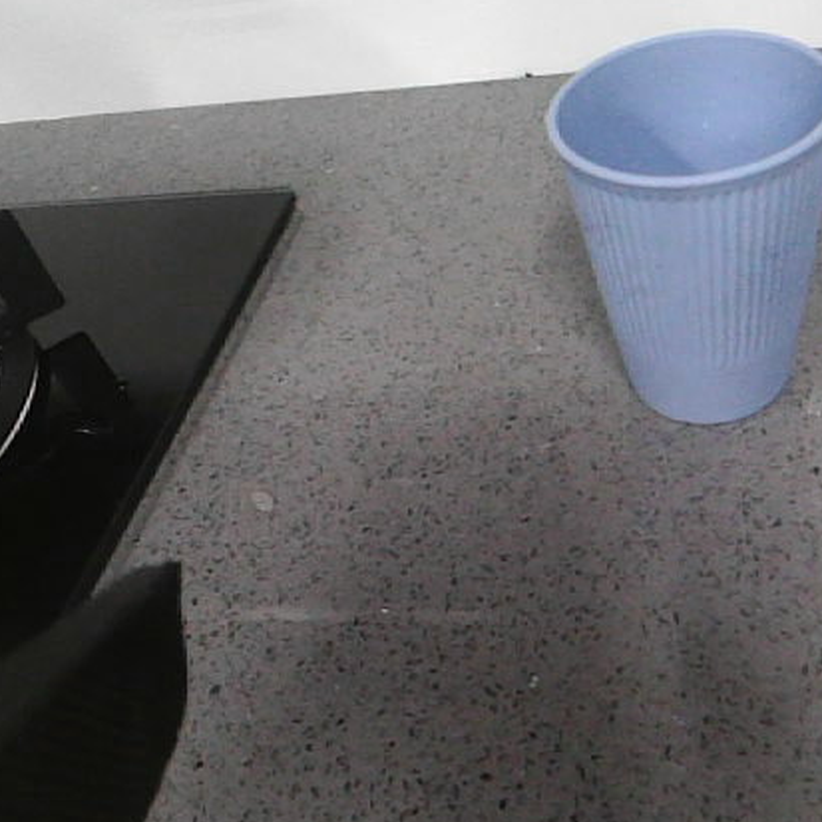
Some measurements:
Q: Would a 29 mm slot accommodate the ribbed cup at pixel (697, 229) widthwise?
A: no
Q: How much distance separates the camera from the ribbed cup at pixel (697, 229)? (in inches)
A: Roughly 10.0 in.
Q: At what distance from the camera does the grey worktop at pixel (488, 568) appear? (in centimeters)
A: Roughly 30.1 cm.
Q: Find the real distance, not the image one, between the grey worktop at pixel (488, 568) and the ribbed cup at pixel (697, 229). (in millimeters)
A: About 123 mm apart.
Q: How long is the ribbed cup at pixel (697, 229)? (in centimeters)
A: Looks like 11.7 cm.
